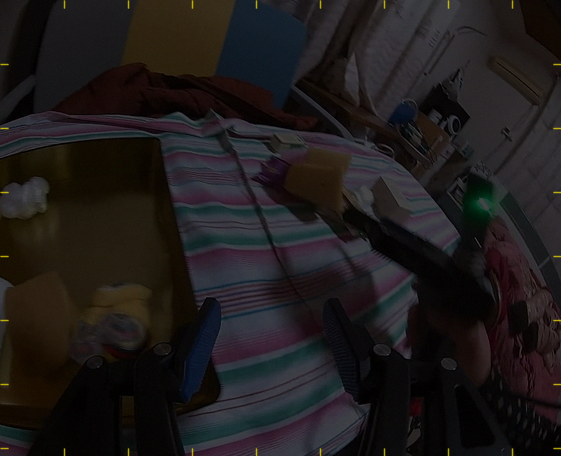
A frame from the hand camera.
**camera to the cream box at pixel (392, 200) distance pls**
It's about 444 mm away.

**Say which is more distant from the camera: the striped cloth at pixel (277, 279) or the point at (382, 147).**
The point at (382, 147) is further.

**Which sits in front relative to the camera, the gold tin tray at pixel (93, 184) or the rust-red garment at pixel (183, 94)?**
Should be the gold tin tray.

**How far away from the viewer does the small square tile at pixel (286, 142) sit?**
The small square tile at pixel (286, 142) sits about 439 mm away.

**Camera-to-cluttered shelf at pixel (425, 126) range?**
Roughly 1871 mm from the viewpoint.

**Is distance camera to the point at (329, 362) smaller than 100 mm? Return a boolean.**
false

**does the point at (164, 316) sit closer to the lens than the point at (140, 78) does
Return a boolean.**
true

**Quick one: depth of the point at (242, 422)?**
Close to 141 mm.

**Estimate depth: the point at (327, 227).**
Around 357 mm.

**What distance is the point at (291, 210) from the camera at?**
Roughly 345 mm from the viewpoint.

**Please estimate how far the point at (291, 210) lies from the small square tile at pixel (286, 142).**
That's roughly 168 mm.

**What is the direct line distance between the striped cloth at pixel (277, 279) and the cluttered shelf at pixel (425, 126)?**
Straight line: 2397 mm.

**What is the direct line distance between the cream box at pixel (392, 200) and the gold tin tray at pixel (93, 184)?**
I'd say 504 mm.

